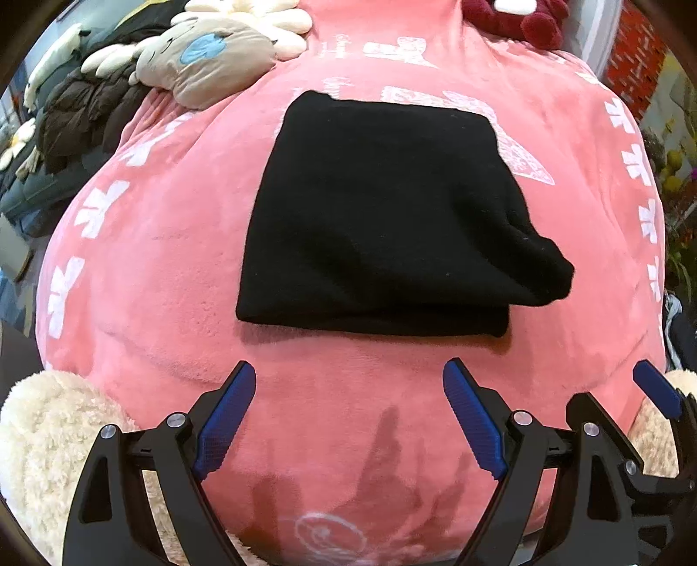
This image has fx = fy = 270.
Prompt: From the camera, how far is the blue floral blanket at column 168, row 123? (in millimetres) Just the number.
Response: No blue floral blanket visible.

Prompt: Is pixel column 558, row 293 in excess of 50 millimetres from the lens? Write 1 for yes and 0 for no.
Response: 1

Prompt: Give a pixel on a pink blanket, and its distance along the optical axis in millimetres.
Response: column 174, row 261, 197 millimetres

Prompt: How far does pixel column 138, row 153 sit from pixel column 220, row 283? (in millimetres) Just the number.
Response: 394

